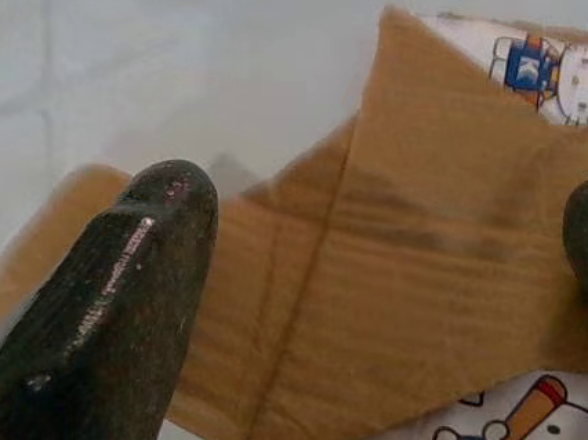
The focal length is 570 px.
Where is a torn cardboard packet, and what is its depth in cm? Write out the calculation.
Location: (394, 231)
Edges: (242, 191), (538, 367)
Size in the image = √((538 − 242)² + (367 − 191)²) = 344 px
Actual size ≈ 6.8 cm
Depth = focal length × actual size ÷ size in the image = 570 × 6.8 ÷ 344 = 11.3 cm
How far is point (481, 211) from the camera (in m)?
0.107
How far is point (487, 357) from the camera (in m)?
0.092
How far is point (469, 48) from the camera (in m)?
0.140
